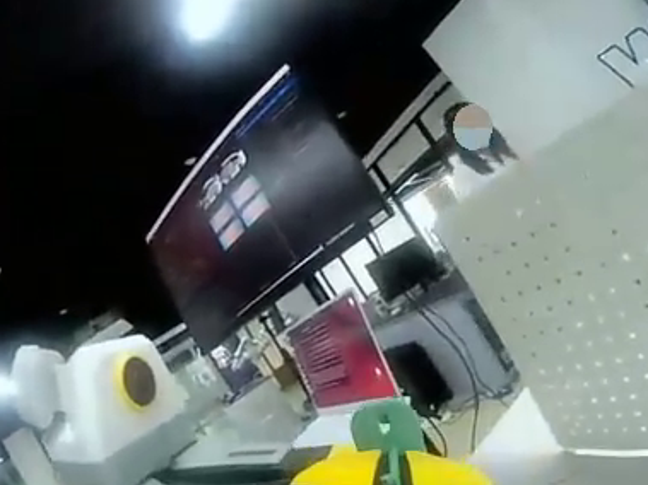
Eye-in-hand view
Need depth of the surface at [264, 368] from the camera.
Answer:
Close to 15 ft.
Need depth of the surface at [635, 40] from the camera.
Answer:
About 5 ft from the camera.
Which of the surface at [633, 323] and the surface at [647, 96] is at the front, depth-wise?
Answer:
That would be the surface at [647, 96].
